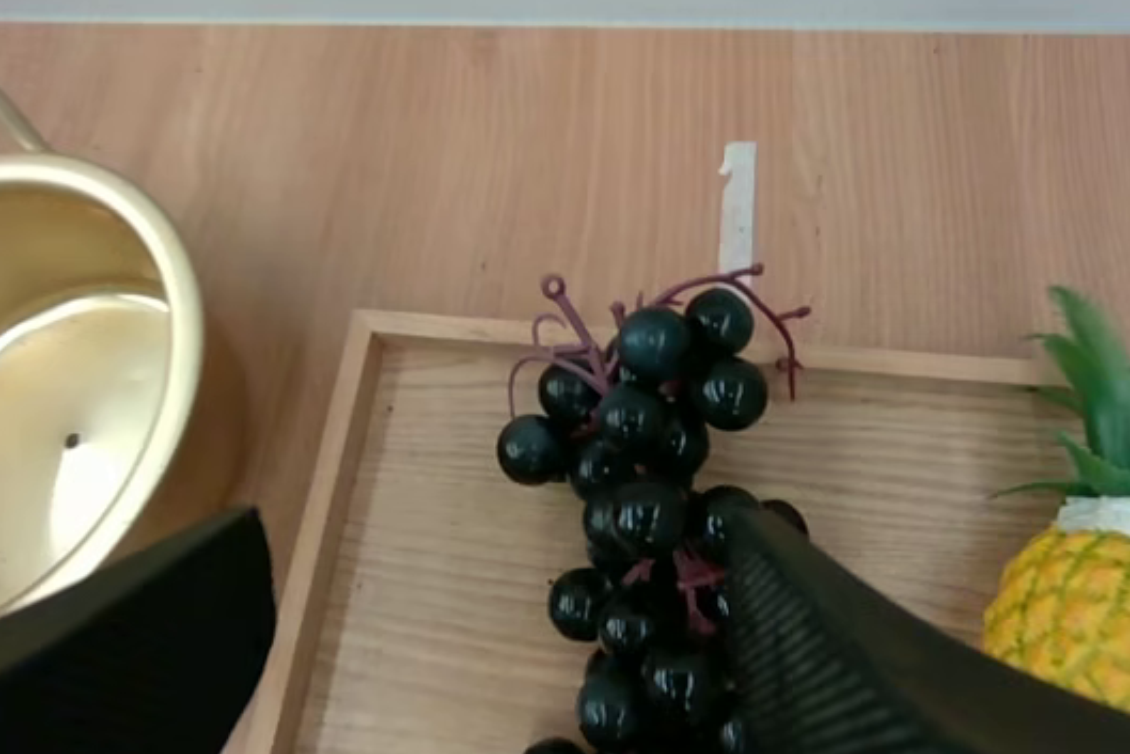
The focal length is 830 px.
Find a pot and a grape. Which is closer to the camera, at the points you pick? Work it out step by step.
Pot: pixel (71, 396), depth ≈ 30.7 cm
Grape: pixel (532, 456), depth ≈ 23.7 cm
Depths: 23.7 < 30.7
Closer to the camera: grape
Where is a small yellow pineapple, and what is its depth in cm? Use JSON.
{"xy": [1116, 609], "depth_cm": 18.8}
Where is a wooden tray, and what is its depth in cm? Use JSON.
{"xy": [419, 665], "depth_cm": 25.2}
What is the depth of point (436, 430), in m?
0.281
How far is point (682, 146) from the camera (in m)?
0.325
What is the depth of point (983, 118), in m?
0.315
